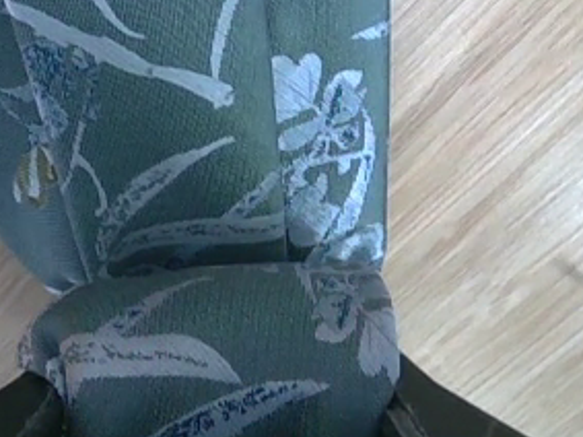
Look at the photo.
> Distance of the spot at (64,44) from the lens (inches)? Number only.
4.2
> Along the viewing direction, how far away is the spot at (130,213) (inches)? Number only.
4.8
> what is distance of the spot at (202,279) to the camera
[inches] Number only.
4.3
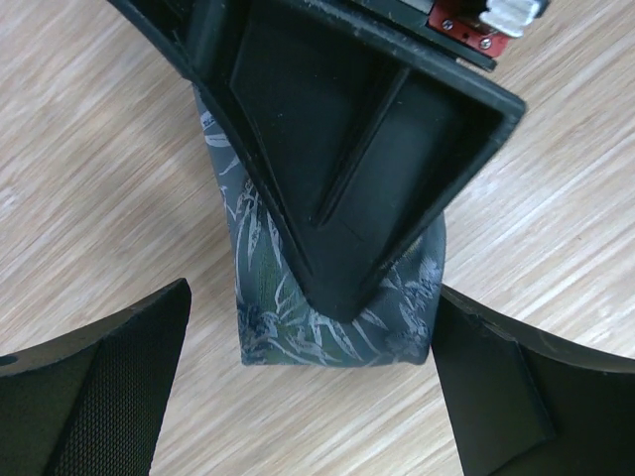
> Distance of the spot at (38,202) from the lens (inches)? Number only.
6.4
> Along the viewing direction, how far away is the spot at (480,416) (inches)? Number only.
3.9
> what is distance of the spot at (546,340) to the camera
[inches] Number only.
3.4
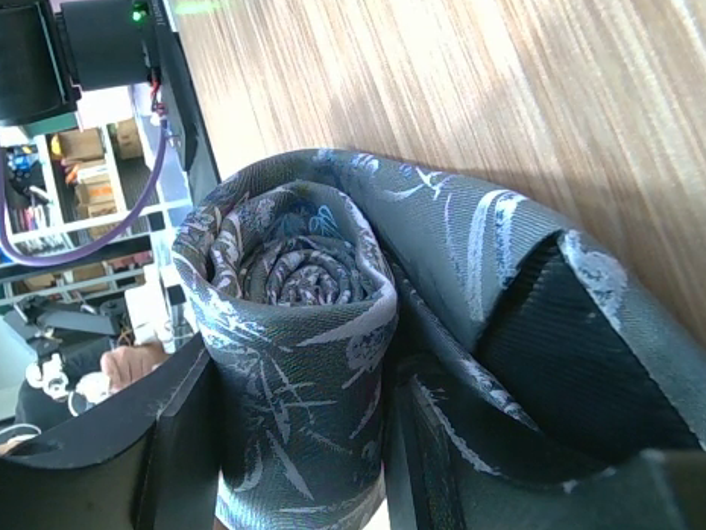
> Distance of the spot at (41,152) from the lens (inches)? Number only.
101.3
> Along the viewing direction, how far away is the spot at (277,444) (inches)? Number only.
4.4
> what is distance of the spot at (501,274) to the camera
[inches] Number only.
3.6
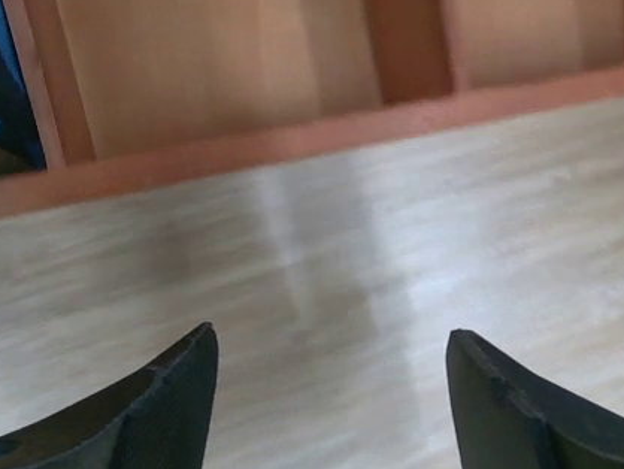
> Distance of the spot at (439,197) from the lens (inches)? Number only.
7.1
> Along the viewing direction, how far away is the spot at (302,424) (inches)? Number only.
6.9
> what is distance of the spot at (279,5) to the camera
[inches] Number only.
6.6
